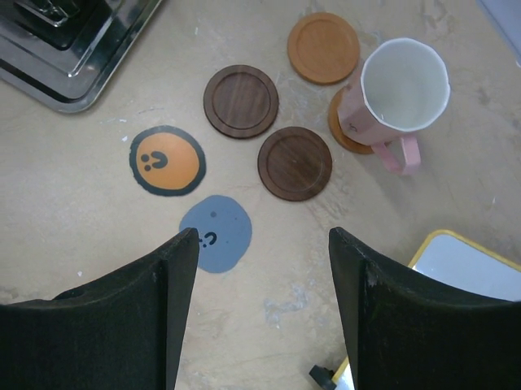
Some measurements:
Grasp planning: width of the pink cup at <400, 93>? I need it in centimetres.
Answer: The pink cup at <400, 93> measures 8.3 cm across.
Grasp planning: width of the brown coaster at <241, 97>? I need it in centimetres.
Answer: The brown coaster at <241, 97> measures 8.8 cm across.
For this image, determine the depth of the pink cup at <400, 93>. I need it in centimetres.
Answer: In camera coordinates, the pink cup at <400, 93> has a depth of 33.3 cm.
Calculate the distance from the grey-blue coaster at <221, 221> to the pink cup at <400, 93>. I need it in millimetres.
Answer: Taking depth into account, the grey-blue coaster at <221, 221> and the pink cup at <400, 93> are 242 mm apart.
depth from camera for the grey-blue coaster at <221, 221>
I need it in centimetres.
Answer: The depth of the grey-blue coaster at <221, 221> is 37.9 cm.
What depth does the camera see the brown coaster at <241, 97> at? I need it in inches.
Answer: The brown coaster at <241, 97> appears at a camera distance of 15.0 in.
